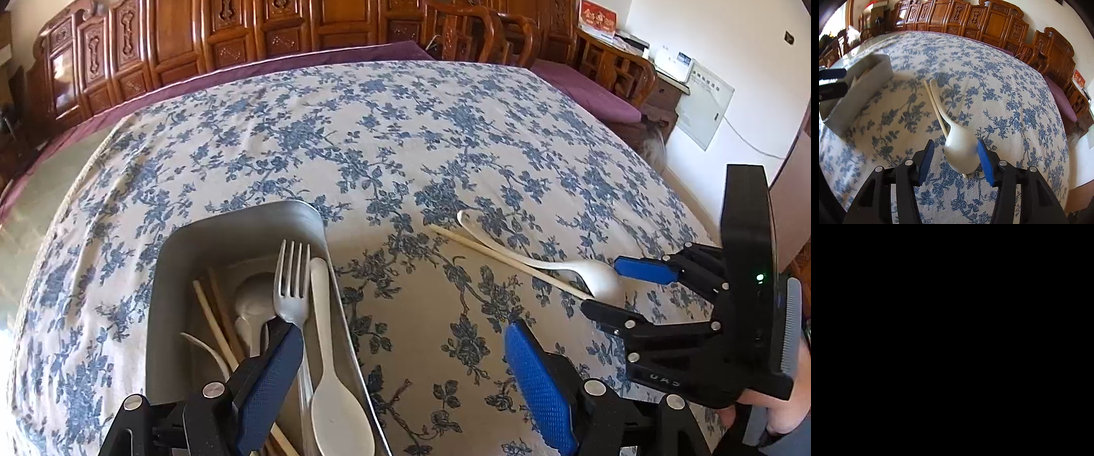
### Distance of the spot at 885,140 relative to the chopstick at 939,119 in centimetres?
approx. 9.3 cm

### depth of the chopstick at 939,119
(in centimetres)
approx. 16.4 cm

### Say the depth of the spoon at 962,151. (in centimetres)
approx. 11.7 cm

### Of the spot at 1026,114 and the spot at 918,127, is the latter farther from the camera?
no

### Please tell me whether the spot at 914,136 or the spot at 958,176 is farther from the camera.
the spot at 914,136

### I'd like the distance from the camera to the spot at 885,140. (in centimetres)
approx. 13.0 cm

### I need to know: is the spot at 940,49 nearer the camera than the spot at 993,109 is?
no

